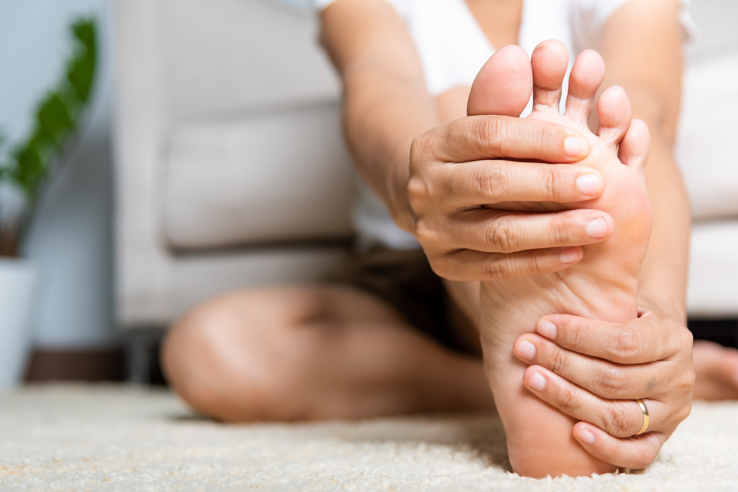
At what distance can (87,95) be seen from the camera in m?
1.45

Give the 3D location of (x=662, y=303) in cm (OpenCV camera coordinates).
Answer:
(19, 4, 39)

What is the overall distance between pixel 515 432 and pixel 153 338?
3.25 feet

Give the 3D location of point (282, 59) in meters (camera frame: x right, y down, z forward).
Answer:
(-0.22, -0.47, 1.49)

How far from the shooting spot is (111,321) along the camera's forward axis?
5.32 ft

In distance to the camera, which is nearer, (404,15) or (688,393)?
(688,393)

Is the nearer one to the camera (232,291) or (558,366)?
(558,366)

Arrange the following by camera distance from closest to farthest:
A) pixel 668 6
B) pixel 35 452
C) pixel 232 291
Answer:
pixel 35 452
pixel 668 6
pixel 232 291

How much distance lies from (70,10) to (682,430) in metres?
1.89

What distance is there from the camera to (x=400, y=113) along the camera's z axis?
48cm

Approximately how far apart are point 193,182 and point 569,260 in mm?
918

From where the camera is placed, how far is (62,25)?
1744 mm

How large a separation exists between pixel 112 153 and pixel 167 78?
52cm

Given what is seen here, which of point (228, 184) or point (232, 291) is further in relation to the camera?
point (228, 184)

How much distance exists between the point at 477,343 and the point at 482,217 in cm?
43

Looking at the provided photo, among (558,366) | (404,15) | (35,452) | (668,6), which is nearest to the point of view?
(558,366)

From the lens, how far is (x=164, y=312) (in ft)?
3.72

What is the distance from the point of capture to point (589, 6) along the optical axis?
60 centimetres

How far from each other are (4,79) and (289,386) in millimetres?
1559

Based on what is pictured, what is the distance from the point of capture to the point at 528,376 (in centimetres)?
36

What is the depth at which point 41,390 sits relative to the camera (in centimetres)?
123

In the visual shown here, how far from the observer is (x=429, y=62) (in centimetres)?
68

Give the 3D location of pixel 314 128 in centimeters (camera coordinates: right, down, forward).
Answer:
(-10, -22, 109)
